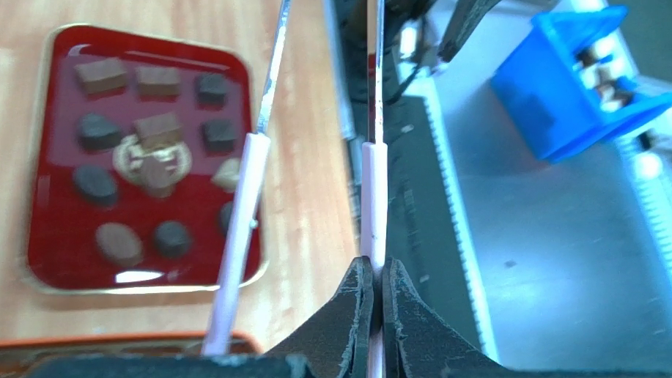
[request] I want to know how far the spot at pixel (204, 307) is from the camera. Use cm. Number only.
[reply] 37.8
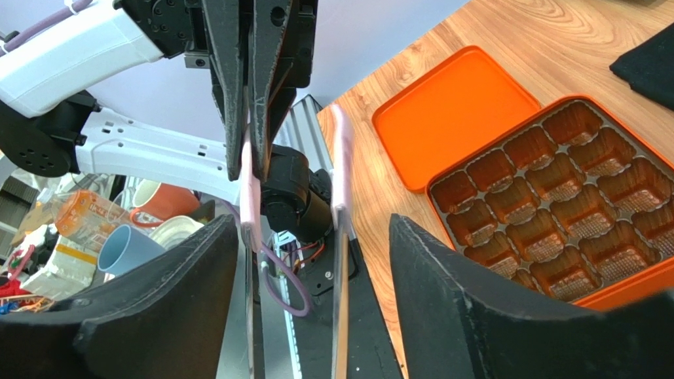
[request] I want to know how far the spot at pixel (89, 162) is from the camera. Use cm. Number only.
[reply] 43.1
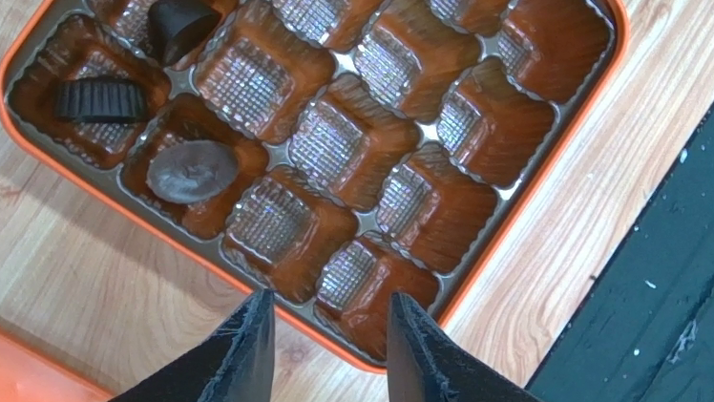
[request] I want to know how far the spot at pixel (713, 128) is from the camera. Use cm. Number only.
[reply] 34.8
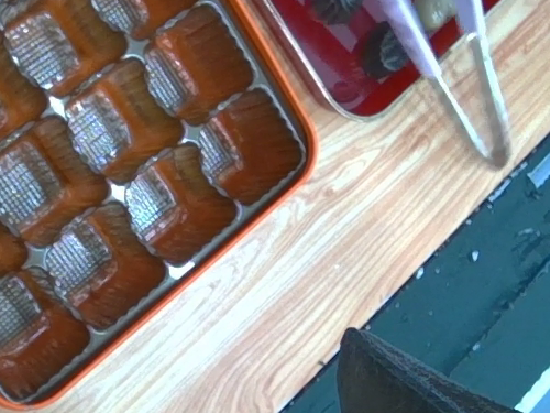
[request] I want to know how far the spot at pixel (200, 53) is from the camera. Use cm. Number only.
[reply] 32.4
